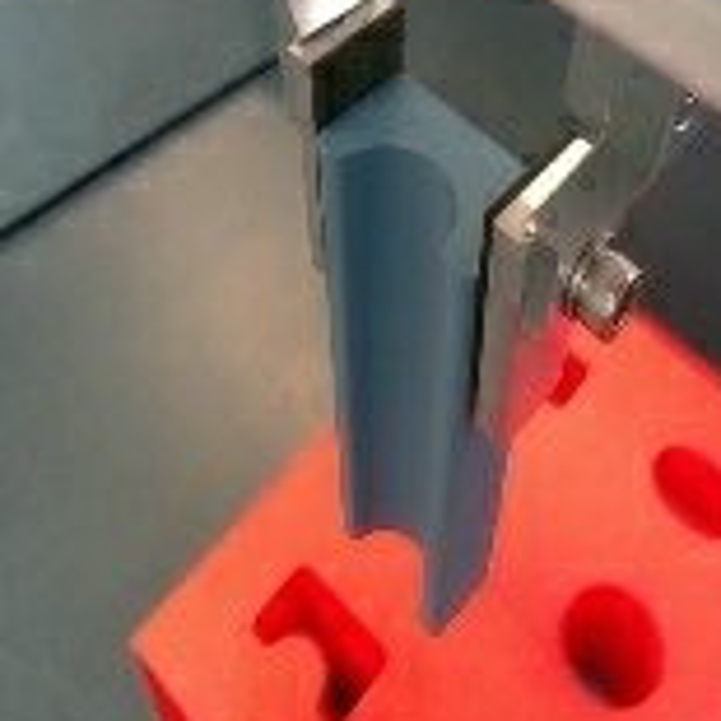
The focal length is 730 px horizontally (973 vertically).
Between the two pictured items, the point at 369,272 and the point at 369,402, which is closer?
the point at 369,272

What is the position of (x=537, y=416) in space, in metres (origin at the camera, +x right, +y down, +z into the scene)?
(0.073, 0.017, 0.297)

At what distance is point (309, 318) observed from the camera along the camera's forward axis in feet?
1.279

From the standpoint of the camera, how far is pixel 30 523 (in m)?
0.323

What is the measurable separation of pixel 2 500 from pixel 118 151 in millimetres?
184

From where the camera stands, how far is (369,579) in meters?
0.258

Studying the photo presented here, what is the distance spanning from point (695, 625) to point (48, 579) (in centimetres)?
26.0

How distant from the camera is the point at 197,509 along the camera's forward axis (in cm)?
32.8

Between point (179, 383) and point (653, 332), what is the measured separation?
0.745ft

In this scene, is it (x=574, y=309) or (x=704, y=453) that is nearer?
(x=574, y=309)

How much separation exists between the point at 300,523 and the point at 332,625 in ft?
0.101

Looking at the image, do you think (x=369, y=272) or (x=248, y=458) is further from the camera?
(x=248, y=458)

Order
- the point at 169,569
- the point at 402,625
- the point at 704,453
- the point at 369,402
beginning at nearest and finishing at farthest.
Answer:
the point at 369,402 < the point at 402,625 < the point at 704,453 < the point at 169,569

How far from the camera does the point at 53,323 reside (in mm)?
383

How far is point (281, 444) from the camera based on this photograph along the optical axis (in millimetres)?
348

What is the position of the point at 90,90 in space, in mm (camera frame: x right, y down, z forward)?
(-156, -117, 441)

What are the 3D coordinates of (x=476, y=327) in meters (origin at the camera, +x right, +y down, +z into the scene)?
(0.020, -0.004, 0.124)

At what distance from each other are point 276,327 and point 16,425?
13.0cm

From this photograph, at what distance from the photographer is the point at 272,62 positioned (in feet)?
1.670

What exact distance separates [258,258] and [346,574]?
19.0 cm

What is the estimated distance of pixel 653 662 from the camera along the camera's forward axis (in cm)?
25.0

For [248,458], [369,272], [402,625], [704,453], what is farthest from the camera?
[248,458]

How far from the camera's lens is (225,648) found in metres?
0.243
